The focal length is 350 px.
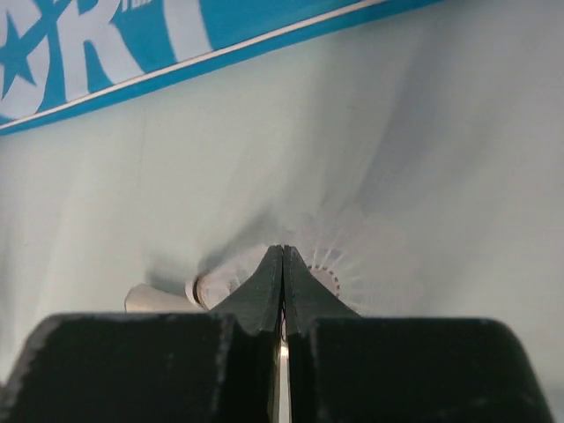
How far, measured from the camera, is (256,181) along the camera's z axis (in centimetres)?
23.7

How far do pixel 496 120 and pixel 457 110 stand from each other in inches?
0.76

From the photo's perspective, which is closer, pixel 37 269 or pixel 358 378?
pixel 358 378

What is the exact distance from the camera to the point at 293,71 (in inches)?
8.41

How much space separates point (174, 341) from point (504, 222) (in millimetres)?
195

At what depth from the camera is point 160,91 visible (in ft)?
0.841

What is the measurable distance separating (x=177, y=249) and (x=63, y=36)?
192 mm

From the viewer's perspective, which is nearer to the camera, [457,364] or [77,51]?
[457,364]

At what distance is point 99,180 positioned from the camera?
11.78 inches

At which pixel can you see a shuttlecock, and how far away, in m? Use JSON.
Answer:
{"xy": [352, 265], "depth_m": 0.220}

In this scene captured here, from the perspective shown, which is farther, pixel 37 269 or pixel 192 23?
pixel 37 269

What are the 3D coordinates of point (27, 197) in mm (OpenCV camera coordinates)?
(-261, -16, 345)

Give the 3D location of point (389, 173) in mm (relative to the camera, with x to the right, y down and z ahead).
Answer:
(61, -24, 201)

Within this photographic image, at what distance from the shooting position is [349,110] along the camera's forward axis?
20.4cm

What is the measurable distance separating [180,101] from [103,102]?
70 mm

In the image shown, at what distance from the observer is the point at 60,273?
0.343 m

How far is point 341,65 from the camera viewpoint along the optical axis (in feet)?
0.661

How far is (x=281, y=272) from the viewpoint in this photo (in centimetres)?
10.9
